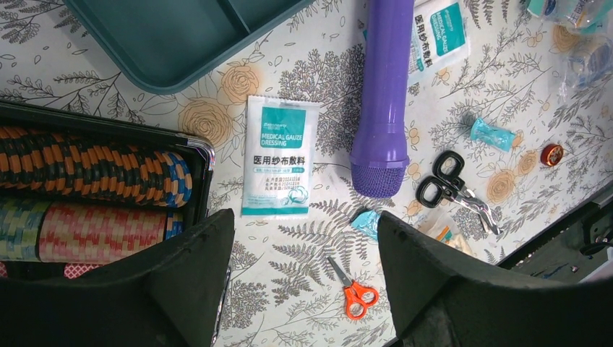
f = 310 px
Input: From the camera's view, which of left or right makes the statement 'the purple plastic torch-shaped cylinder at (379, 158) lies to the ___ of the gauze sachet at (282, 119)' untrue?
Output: left
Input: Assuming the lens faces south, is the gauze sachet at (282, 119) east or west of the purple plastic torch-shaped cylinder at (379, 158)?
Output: east
